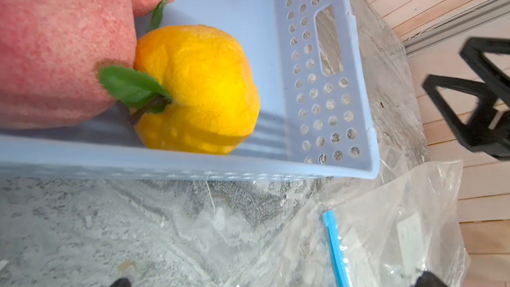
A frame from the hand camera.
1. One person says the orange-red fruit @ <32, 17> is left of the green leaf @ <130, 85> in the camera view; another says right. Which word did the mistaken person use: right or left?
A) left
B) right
B)
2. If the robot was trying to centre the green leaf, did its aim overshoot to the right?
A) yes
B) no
A)
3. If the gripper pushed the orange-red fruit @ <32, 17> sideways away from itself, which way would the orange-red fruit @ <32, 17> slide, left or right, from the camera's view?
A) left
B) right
A)
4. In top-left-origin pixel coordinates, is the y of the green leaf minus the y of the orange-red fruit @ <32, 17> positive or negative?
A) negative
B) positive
B)
